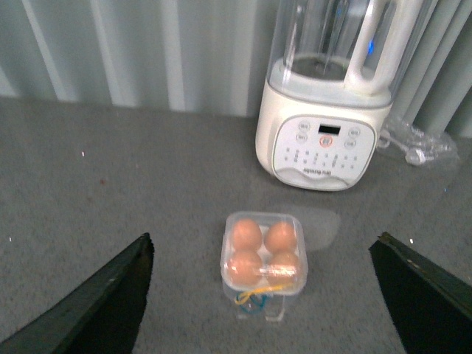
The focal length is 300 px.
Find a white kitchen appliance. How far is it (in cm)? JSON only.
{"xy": [300, 132], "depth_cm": 45.7}
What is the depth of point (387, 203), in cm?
53.4
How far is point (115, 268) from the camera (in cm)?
7.9
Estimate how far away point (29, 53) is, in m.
0.68
